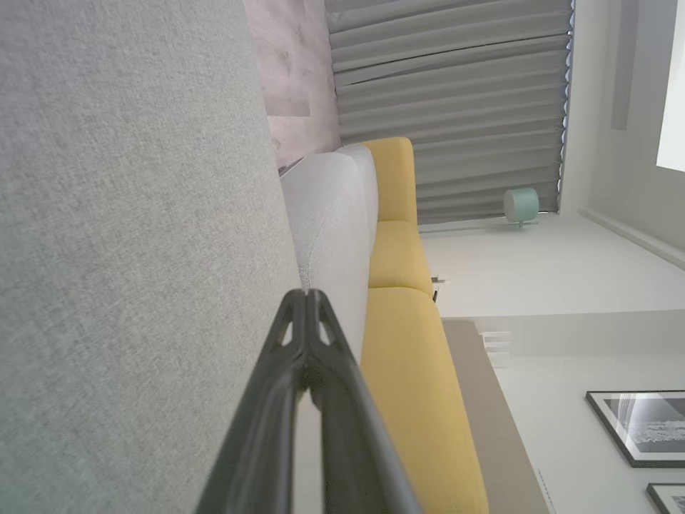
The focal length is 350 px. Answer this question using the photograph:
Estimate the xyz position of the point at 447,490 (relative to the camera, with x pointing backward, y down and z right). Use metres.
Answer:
(-0.787, 0.531, 0.239)

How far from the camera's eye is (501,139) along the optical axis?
134.66 inches

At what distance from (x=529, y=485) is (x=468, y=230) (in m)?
2.578

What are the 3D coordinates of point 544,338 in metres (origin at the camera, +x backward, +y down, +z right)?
(-1.995, 0.448, 1.097)

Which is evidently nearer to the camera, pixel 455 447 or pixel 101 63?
pixel 101 63

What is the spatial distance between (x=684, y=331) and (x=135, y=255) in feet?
8.482

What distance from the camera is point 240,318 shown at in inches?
9.13

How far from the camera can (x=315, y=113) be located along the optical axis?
7.773 feet

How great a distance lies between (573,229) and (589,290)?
118.2cm

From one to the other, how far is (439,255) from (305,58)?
1.733 meters

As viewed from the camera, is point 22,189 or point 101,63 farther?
point 101,63

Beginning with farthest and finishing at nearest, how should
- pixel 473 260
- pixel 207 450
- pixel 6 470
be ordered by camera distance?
1. pixel 473 260
2. pixel 207 450
3. pixel 6 470

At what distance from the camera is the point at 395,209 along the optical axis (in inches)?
111.27

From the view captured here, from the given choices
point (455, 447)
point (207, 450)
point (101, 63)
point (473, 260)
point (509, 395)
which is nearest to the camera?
point (101, 63)

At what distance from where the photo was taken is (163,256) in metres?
0.161

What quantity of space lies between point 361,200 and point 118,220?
1.272 meters

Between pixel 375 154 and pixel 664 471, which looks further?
pixel 375 154

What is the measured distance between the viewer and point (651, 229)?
2.775 meters

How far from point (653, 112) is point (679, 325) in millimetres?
1656

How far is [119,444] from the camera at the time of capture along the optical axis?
0.125 m

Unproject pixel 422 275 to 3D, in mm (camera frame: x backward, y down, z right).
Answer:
(-1920, 98, 418)

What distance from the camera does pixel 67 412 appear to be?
0.348 ft

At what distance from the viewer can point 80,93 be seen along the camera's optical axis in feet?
0.405
